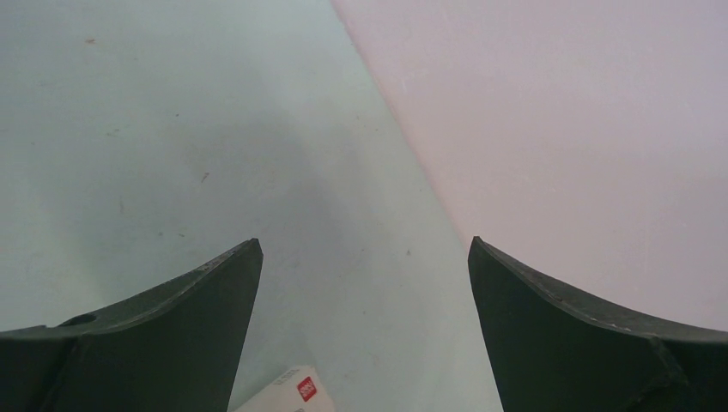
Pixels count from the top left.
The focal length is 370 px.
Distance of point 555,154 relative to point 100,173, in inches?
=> 12.0 in
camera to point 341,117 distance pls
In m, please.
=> 0.289 m
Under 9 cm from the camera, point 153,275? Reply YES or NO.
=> NO
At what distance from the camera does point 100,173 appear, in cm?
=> 14.9 cm
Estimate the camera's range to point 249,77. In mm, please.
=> 229 mm
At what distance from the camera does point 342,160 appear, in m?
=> 0.272 m
